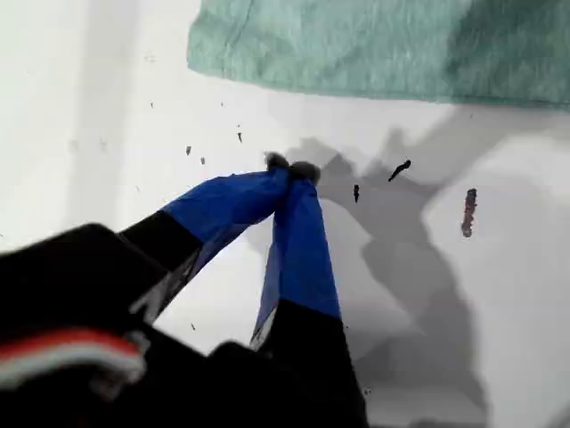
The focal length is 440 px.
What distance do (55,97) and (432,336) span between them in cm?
23.2

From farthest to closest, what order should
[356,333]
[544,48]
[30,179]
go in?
[30,179] > [356,333] > [544,48]

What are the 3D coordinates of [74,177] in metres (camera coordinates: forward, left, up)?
(0.260, 0.123, 0.022)

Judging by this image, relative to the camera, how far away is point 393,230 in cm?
17.6

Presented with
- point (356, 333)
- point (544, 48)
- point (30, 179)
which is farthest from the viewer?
point (30, 179)

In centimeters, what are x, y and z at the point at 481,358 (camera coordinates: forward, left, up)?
(17.3, -7.8, -5.7)

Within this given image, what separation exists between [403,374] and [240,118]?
0.133 meters

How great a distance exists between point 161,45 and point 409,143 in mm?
123

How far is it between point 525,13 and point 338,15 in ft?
0.203

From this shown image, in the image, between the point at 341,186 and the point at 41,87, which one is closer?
the point at 341,186

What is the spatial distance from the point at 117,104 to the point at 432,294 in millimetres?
179

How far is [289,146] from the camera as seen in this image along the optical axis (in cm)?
18.8

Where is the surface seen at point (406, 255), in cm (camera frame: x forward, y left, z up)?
(17.7, -5.0, -1.7)

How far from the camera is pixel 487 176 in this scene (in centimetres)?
15.6

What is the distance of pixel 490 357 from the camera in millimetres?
171

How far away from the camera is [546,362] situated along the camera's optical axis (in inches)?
6.38

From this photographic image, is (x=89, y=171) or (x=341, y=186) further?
(x=89, y=171)

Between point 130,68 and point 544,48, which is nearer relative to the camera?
point 544,48

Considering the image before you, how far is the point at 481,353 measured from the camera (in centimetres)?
17.2

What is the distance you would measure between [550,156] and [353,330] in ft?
0.343

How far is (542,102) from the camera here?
0.142 m

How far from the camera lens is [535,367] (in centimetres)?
16.4

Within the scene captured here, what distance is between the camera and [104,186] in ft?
0.818
